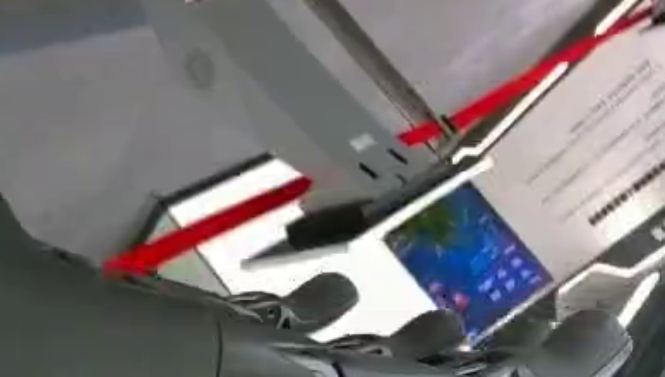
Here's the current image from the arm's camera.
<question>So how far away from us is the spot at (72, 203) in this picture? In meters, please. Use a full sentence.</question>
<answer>Relative to the camera, the spot at (72, 203) sits at a depth of 2.80 m.</answer>
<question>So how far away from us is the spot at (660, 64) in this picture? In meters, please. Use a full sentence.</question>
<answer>Relative to the camera, the spot at (660, 64) sits at a depth of 5.26 m.</answer>
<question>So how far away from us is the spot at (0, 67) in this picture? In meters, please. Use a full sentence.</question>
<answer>Relative to the camera, the spot at (0, 67) sits at a depth of 1.99 m.</answer>
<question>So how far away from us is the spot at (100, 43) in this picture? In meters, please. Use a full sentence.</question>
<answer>Relative to the camera, the spot at (100, 43) sits at a depth of 2.19 m.</answer>
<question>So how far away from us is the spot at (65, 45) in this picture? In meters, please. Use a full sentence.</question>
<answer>Relative to the camera, the spot at (65, 45) sits at a depth of 2.10 m.</answer>
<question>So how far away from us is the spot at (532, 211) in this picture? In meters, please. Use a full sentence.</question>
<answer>Relative to the camera, the spot at (532, 211) sits at a depth of 5.76 m.</answer>
